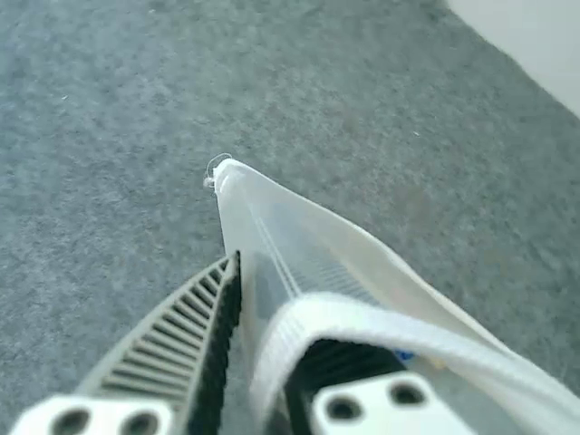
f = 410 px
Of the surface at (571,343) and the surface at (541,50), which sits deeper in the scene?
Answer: the surface at (541,50)
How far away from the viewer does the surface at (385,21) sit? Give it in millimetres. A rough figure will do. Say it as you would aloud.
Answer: four hundred twenty-four millimetres
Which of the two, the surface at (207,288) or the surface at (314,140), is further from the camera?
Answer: the surface at (314,140)
